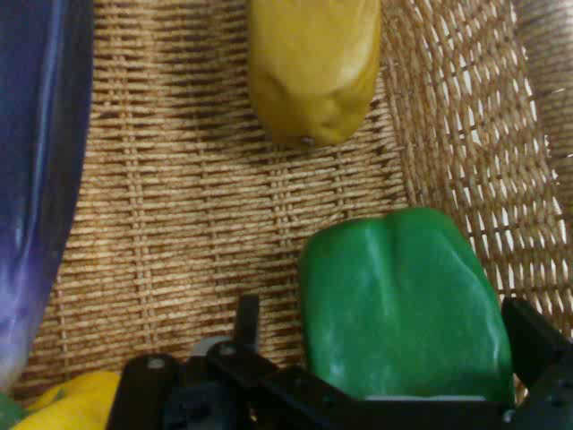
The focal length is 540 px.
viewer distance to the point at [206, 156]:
22.9 cm
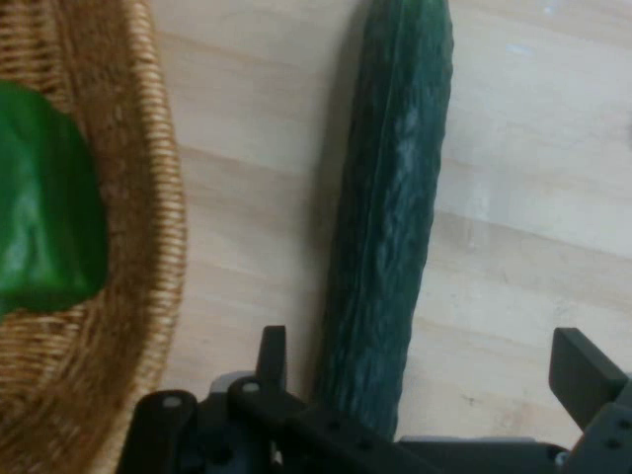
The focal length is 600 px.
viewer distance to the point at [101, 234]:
23.1 cm
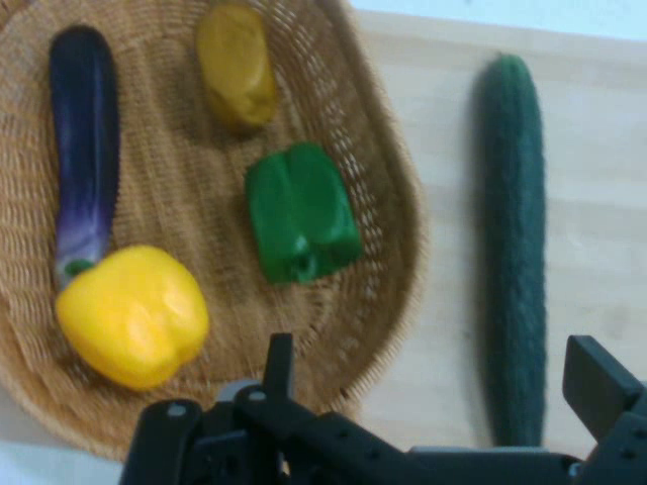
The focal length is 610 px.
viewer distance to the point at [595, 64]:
46.9 cm
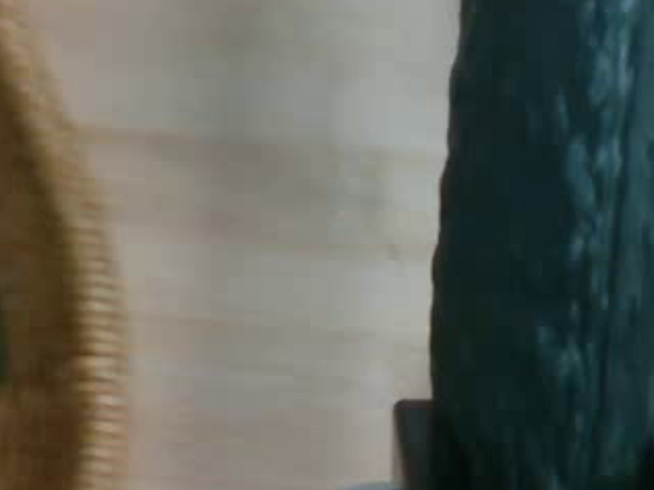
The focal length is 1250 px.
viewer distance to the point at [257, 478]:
31.8 cm
